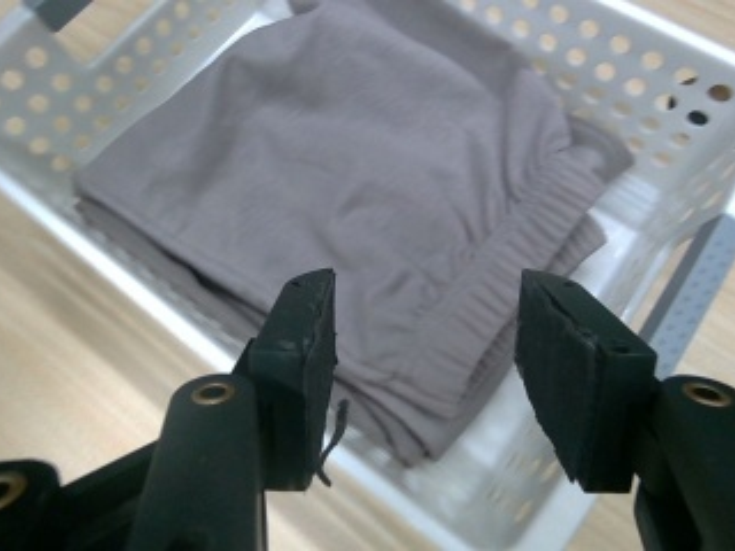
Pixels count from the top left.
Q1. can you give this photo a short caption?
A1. gripper over folded grey clothing in a basket

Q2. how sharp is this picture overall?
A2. it's a bit soft and blurry, with low detail.

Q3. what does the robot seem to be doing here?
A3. handling folded laundry

Q4. Please report the distance between the lens and the point at (x=354, y=171). Give it in mm. Reply in plain English.
A4. The depth is 247 mm.

